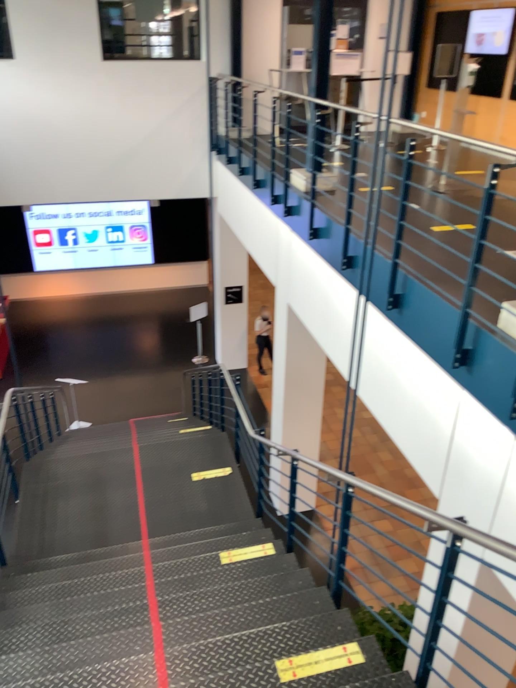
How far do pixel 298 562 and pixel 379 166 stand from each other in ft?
9.20

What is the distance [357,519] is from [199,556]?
65.0 inches

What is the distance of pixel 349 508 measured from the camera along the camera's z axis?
301 cm

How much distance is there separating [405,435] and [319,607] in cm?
160

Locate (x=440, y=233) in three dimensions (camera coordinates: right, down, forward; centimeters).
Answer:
(109, -61, 336)

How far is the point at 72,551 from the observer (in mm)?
4582

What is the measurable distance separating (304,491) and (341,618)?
981 mm

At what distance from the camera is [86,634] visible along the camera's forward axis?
3.18 m

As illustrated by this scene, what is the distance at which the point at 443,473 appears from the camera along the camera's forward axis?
374cm

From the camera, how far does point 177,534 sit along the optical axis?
460 centimetres

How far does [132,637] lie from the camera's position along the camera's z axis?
306cm

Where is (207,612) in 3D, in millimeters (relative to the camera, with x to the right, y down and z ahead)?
(-284, 1572, 3225)

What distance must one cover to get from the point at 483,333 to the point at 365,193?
61.6 inches

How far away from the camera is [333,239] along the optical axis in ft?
16.3

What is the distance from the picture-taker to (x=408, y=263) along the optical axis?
385cm

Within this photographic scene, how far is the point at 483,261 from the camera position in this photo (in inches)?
120

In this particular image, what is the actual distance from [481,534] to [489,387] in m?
0.93

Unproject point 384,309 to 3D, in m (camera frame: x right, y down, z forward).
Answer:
(0.95, -0.20, 4.21)
